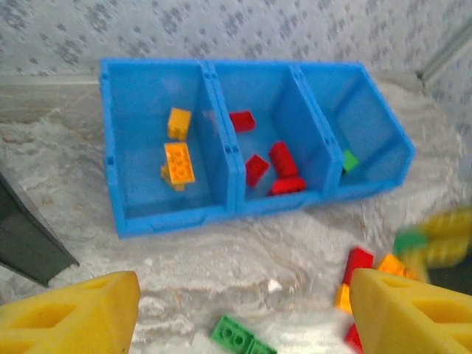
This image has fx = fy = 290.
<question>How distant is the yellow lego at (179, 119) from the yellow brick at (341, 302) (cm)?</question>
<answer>37.3 cm</answer>
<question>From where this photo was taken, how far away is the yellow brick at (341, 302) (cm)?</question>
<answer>41.0 cm</answer>
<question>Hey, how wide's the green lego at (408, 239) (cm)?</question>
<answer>2.9 cm</answer>
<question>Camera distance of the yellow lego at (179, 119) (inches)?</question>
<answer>18.8 in</answer>
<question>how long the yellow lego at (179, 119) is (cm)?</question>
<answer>5.1 cm</answer>
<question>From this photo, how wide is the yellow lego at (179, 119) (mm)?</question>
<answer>33 mm</answer>
